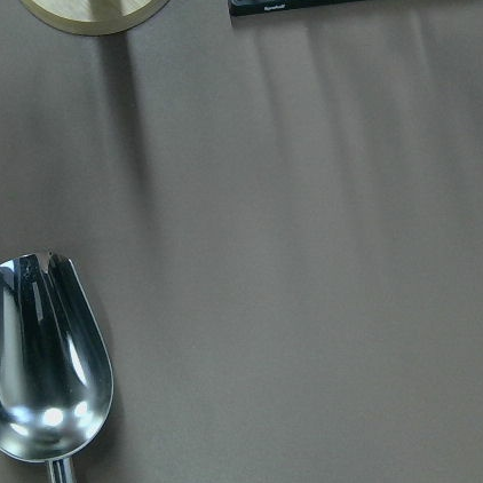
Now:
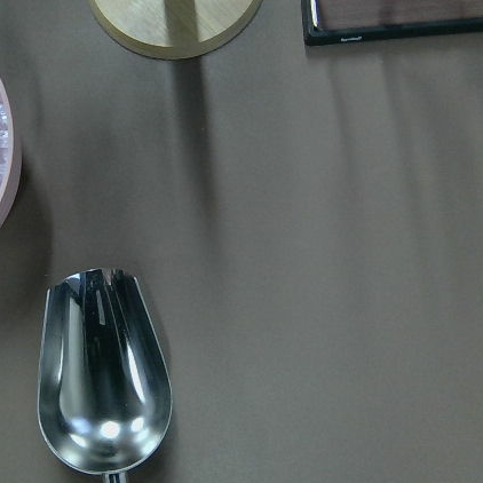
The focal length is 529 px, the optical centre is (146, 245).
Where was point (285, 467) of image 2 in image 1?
[233, 440]
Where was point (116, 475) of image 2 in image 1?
[60, 461]
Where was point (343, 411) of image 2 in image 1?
[287, 380]
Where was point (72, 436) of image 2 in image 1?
[13, 426]
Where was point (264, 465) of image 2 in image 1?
[212, 439]
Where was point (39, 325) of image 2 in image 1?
out of view
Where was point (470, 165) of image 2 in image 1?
[397, 128]
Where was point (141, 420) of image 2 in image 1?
[84, 404]
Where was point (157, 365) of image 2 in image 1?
[97, 347]
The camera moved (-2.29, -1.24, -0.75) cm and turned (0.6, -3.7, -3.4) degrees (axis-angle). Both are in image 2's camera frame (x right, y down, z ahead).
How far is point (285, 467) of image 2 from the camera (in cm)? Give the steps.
In image 1: (233, 440)
Lens distortion: small
Corrected for the turn = (233, 440) rotated by (-0.6, 3.7, 3.4) degrees = (257, 455)
Disparity in x = 257 − 285 = -28 px
Pixels from centre = 257 − 146 = 111 px
Depth = (focal length × move right − pixels from centre × move ahead) ÷ disparity = (529 × (-2.29) − 111 × (-0.75)) ÷ (-28) = (-1211.41 − (-83.25)) ÷ (-28) = -1128.16 ÷ (-28) = 40.3 cm
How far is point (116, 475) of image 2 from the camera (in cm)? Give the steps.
In image 1: (60, 461)
Lens distortion: small
Corrected for the turn = (60, 461) rotated by (-0.6, 3.7, 3.4) degrees = (82, 461)
Disparity in x = 82 − 116 = -34 px
Pixels from centre = 82 − 146 = -64 px
Depth = (focal length × move right − pixels from centre × move ahead) ÷ disparity = (529 × (-2.29) − (-64) × (-0.75)) ÷ (-34) = (-1211.41 − 48) ÷ (-34) = -1259.41 ÷ (-34) = 37.0 cm
